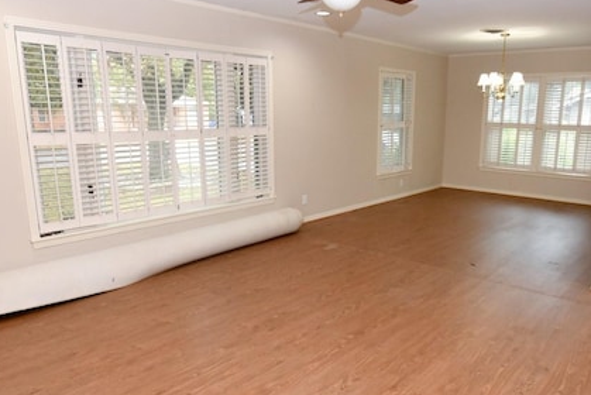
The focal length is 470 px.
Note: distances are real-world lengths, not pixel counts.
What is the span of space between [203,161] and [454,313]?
2.95m

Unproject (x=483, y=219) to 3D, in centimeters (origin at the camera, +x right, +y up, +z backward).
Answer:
(263, -31, -632)

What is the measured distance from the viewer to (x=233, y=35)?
5066 millimetres

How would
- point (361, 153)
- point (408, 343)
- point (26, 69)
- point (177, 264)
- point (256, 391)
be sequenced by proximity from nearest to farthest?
1. point (256, 391)
2. point (408, 343)
3. point (26, 69)
4. point (177, 264)
5. point (361, 153)

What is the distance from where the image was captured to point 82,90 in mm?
4076

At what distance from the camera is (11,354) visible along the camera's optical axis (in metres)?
3.03

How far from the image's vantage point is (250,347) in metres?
3.00

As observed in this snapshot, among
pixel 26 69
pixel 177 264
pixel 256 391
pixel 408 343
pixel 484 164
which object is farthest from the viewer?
pixel 484 164

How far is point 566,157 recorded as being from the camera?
748 cm

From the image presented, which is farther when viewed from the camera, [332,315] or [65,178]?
[65,178]

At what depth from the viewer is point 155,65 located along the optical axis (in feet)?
14.8

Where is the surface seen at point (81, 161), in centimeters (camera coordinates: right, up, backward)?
(-177, 29, -413)

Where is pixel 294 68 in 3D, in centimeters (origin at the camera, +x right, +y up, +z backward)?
(0, 155, -572)

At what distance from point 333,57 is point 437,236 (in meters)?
2.70

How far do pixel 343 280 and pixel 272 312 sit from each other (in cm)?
87

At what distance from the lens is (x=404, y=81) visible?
7531 millimetres

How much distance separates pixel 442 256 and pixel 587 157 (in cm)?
432

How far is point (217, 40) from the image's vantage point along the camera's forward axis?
4.94 m

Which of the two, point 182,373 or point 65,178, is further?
point 65,178

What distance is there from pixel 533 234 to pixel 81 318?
4889 millimetres

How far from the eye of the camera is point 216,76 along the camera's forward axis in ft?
16.3

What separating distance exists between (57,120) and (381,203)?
15.6 feet
